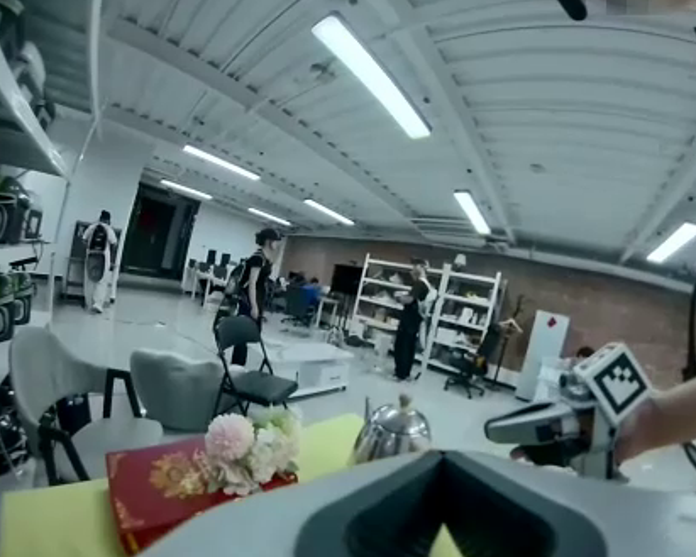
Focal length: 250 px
> Compute the depth of the kettle in camera coordinates. In cm, please. Roughly is fine. Spell it out.
thirty-three centimetres
> The spot at pixel (339, 215) vs the spot at pixel (661, 244): is the first one farther from the camera? Answer yes or no.
yes
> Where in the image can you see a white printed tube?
no white printed tube in this image
> Check if the spot at pixel (586, 332) is closer to camera than the spot at pixel (490, 259). Answer yes or no.
yes
